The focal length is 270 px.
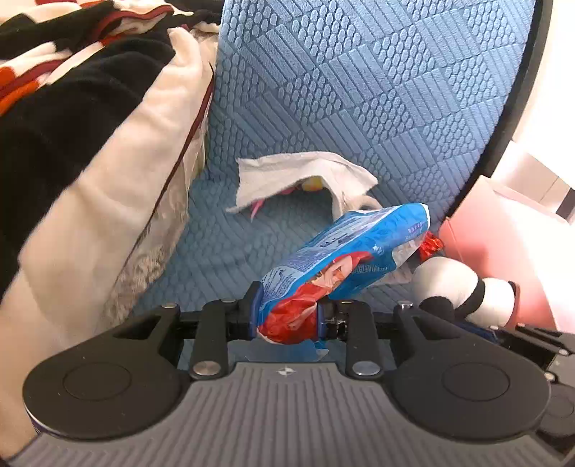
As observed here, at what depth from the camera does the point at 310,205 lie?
0.339 m

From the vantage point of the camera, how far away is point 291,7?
0.761 feet

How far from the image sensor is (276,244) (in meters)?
0.288

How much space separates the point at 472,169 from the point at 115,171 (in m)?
0.405

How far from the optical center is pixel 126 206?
0.582ft

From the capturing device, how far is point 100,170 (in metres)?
0.149

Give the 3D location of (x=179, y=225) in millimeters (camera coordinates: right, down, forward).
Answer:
(-117, -1, 274)

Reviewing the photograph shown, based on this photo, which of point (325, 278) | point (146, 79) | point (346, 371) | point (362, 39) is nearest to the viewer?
point (346, 371)

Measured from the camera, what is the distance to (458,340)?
6.4cm

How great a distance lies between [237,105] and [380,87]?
6.84 inches

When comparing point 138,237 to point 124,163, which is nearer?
point 124,163

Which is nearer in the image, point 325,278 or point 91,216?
point 325,278

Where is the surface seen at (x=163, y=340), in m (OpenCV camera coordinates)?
(-0.038, 0.034, 0.069)

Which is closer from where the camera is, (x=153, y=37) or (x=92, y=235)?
(x=92, y=235)

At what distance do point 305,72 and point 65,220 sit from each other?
0.913 ft

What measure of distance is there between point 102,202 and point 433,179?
375 mm

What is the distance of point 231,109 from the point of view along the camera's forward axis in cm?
30.5

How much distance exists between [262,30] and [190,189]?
0.694 feet

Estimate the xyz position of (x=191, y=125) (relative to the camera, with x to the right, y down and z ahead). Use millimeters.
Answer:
(-101, -105, 253)

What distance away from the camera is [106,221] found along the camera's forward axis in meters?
0.159

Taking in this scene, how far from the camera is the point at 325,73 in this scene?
273mm

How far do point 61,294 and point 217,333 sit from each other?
0.421 feet

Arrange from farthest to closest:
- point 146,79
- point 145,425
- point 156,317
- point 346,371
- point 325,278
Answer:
point 146,79
point 325,278
point 156,317
point 346,371
point 145,425
